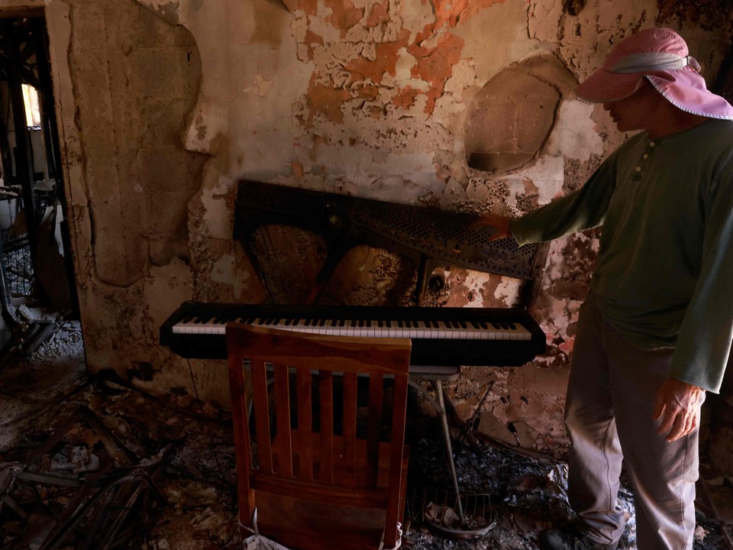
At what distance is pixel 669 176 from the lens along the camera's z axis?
6.08 ft

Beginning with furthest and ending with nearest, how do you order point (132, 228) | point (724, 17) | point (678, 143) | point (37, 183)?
point (37, 183), point (132, 228), point (724, 17), point (678, 143)

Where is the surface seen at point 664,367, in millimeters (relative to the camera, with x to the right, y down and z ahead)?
(1005, 320, 1904)

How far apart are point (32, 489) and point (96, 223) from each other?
1565mm

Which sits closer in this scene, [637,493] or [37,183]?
[637,493]

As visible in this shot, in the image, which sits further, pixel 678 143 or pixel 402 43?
pixel 402 43

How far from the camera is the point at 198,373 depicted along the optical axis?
3.39m

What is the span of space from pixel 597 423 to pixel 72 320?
14.5ft

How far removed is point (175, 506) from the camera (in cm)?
252

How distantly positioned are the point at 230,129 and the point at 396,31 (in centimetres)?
101

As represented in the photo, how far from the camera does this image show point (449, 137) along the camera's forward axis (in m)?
2.82

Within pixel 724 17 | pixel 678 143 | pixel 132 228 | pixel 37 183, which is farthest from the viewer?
pixel 37 183

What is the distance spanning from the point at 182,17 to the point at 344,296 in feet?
5.77

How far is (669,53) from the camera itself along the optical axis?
1785 mm

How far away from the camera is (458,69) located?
2724 mm

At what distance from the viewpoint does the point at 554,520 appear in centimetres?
264

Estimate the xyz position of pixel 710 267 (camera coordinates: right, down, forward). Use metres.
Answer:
(1.01, -0.02, 1.68)

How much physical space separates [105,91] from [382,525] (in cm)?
273

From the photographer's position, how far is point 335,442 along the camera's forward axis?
159 centimetres

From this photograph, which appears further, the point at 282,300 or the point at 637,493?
the point at 282,300

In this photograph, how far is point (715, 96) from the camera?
5.91 ft

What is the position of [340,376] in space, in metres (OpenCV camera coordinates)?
(-0.14, 0.53, 2.70)

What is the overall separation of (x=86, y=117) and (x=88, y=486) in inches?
80.9
